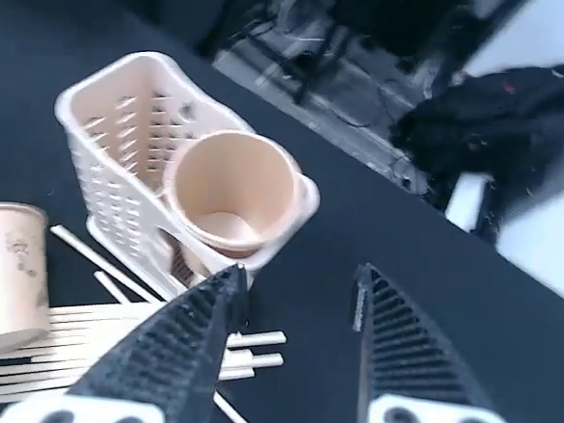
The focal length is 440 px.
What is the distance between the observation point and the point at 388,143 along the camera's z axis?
144.4 centimetres

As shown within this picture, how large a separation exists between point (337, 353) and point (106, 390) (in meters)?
0.323

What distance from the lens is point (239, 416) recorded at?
34.0 centimetres

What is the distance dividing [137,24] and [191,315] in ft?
1.464

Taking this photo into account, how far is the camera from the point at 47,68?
415 millimetres

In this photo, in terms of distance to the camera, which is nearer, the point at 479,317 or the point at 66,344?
the point at 66,344

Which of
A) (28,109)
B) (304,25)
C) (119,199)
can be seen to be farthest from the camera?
(304,25)

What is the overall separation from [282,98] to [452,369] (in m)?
1.374

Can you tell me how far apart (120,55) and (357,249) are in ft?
1.016

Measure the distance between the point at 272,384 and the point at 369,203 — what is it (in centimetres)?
20.3

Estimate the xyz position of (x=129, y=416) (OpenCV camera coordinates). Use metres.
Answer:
(-0.026, 0.035, 0.075)

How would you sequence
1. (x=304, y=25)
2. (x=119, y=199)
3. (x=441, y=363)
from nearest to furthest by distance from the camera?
1. (x=441, y=363)
2. (x=119, y=199)
3. (x=304, y=25)

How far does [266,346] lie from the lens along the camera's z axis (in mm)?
367

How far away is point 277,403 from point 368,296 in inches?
10.83

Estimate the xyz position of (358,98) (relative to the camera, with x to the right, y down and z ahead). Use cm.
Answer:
(25.9, -38.4, 149.1)

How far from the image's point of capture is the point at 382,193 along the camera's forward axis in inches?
18.26

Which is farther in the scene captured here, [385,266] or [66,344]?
[385,266]

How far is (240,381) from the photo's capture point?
1.153ft

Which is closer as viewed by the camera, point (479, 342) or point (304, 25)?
point (479, 342)

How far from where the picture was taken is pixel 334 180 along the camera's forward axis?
0.454 metres

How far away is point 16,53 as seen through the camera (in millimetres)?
413

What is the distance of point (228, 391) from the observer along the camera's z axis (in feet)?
1.134

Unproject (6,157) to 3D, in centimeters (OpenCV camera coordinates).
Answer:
(-23.5, -4.6, 37.0)
